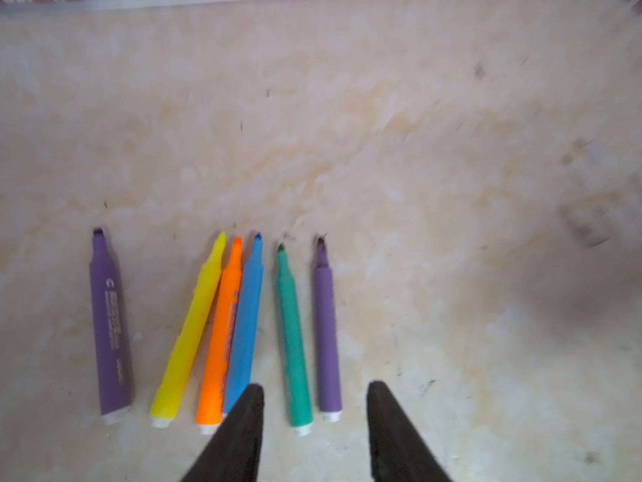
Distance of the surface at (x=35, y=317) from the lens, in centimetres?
18.3 cm
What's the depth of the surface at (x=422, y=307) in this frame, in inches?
9.2 in
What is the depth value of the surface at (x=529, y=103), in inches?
13.5 in
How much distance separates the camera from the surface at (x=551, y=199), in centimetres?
29.6 cm
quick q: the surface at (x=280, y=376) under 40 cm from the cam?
yes
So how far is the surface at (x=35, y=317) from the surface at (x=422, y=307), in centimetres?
27.8 cm
